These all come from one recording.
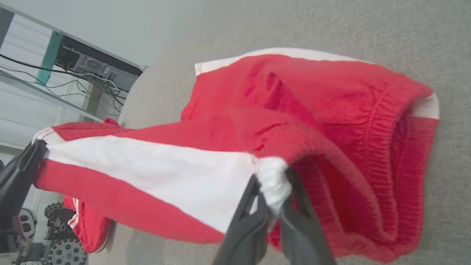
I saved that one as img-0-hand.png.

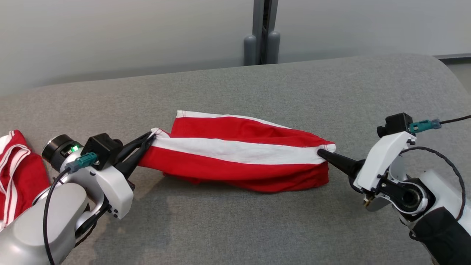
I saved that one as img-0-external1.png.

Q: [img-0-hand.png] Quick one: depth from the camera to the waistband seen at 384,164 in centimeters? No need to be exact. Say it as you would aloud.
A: Fourteen centimetres
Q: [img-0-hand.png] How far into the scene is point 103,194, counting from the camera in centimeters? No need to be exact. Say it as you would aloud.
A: Twenty-three centimetres
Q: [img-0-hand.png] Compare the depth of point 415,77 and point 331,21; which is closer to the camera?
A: Point 415,77
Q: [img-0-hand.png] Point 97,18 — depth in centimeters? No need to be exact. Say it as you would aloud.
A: Eighty-three centimetres
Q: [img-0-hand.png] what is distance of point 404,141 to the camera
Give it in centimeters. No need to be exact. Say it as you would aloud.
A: Fifteen centimetres
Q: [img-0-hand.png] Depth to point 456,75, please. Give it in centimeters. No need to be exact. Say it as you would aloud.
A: Fifteen centimetres
